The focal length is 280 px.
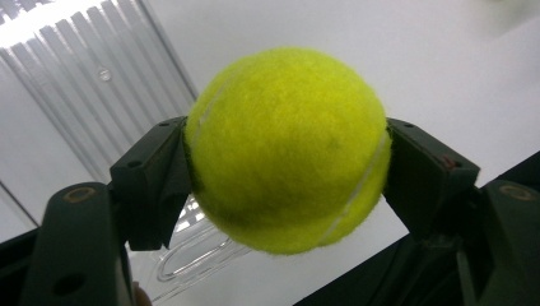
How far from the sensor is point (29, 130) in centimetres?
18.2

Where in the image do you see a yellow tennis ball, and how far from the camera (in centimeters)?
(287, 149), 6.1 centimeters

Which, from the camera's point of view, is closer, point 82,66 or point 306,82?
point 306,82

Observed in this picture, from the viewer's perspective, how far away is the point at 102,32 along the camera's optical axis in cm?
18.1

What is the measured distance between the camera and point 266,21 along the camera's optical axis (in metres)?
0.204

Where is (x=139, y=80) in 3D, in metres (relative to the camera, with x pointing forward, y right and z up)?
(0.191, -0.091, 0.050)

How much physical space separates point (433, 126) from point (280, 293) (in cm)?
21.1

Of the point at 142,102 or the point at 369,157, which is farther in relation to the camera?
the point at 142,102

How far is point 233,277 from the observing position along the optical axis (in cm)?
24.0

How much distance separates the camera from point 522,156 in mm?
292

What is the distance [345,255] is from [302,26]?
8.16 inches

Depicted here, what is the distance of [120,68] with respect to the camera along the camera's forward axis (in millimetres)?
187

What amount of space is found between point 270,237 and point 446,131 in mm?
257

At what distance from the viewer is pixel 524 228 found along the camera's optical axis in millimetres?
47

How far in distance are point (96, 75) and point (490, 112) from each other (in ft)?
1.134

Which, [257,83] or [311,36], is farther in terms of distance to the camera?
[311,36]

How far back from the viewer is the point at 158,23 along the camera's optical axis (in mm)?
188

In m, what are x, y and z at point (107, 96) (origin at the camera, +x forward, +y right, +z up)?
(0.188, -0.111, 0.039)
